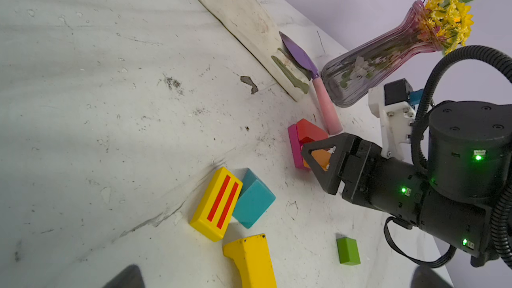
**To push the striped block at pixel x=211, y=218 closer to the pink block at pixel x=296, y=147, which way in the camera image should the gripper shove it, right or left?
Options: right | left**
right

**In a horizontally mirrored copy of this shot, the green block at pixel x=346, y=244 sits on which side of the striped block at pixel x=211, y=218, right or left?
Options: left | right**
left

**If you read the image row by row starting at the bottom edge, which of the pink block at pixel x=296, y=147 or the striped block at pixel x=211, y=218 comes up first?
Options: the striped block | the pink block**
the striped block

